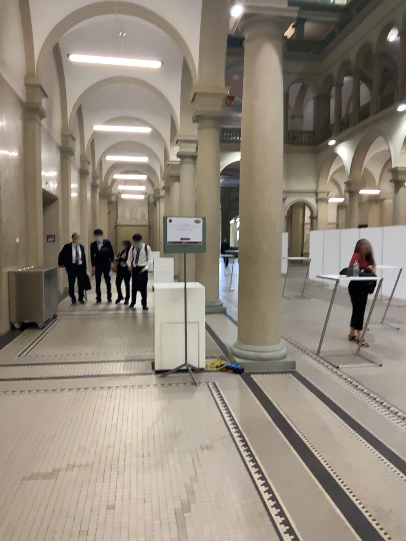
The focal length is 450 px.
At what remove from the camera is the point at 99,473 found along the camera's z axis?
9.77 ft

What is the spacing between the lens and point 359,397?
448cm

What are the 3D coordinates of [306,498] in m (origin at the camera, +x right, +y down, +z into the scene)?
(0.63, 1.41, 2.70)

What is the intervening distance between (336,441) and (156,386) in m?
2.06

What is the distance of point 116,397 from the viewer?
4.43 meters

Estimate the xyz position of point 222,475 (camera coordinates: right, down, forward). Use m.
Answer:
(0.13, 1.39, 2.95)

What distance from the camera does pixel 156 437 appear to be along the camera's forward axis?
351cm

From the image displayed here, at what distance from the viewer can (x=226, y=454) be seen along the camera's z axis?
128 inches

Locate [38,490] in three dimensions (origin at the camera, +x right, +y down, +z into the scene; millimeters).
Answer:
(-1009, 1388, 2764)

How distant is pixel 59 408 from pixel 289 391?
227cm

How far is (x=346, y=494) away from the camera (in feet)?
9.00

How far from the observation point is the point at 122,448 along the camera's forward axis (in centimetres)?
334

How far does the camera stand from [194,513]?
8.16ft

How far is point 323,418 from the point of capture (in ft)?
12.9
